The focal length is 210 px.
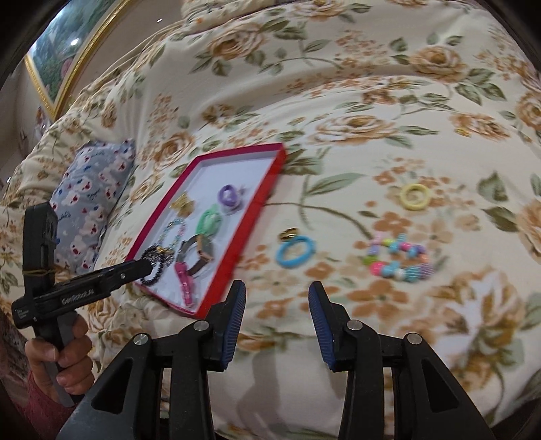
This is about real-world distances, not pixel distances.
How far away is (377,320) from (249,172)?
0.300 m

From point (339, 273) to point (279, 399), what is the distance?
117mm

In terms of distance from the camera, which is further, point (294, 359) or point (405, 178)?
point (405, 178)

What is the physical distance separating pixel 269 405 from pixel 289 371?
0.032m

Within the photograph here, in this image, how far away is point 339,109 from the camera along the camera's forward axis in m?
0.379

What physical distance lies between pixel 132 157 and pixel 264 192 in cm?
71.4

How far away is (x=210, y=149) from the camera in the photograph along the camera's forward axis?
517 millimetres

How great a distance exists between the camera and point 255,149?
13.94 inches

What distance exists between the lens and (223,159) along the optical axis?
398 mm

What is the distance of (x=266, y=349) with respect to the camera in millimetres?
144

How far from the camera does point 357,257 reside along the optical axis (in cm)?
18.0

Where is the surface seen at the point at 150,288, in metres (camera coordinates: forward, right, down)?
(0.266, -0.187, 0.086)

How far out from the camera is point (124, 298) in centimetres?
31.4

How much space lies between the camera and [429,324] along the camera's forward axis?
0.110m

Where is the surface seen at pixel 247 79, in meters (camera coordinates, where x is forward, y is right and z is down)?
(0.466, -0.076, -0.428)

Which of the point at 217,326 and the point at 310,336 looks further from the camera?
the point at 310,336

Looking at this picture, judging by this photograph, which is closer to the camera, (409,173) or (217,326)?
(217,326)

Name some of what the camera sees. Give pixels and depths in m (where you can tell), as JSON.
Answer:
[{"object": "blue ring", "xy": [295, 251]}, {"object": "colourful bead bracelet", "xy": [398, 258]}, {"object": "gold ring", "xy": [289, 232]}, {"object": "blue patterned pillow", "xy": [91, 199]}, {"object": "yellow ring", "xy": [415, 195]}, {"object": "red box", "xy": [256, 206], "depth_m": 0.268}]
